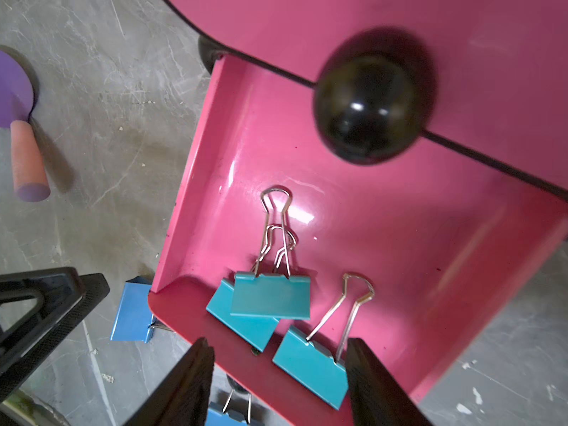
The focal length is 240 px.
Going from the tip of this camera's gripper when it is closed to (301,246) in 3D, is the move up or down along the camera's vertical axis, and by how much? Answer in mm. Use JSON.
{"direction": "up", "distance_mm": 30}

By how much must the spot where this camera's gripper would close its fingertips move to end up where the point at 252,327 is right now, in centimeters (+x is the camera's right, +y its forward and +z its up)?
(-1.9, 7.7, -2.6)

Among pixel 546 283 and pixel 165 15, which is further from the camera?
pixel 165 15

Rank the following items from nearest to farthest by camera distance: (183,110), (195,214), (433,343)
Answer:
(433,343)
(195,214)
(183,110)

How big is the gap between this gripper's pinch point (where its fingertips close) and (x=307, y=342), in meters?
0.083

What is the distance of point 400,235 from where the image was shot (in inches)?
5.73

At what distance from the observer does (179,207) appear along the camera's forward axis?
0.152 meters

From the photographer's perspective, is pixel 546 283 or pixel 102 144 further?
pixel 102 144

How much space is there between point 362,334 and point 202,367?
0.117 metres

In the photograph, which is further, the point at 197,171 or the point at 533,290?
the point at 533,290

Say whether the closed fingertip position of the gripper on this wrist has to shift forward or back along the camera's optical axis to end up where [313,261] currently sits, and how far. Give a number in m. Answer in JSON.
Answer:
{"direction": "forward", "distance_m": 0.070}

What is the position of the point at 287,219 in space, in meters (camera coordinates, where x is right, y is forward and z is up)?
(0.002, 0.163, -0.004)

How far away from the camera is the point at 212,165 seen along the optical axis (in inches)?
6.23

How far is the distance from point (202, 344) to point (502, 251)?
138mm

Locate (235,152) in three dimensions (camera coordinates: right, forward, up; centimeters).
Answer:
(-3.3, 16.1, 3.8)

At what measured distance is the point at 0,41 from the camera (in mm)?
296

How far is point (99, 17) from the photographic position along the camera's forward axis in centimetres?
27.2

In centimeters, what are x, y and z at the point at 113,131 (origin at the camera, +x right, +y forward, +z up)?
(-18.7, 25.4, 8.3)

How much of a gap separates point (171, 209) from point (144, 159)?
2.36 inches

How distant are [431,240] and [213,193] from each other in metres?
0.140

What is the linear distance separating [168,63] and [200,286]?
221 millimetres

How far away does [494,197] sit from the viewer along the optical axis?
0.126 metres

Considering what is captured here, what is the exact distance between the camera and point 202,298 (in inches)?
7.37

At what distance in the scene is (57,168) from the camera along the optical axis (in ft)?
0.858

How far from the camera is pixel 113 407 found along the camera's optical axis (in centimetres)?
22.6

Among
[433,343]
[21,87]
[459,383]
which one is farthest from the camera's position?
[21,87]

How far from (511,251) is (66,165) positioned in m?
0.384
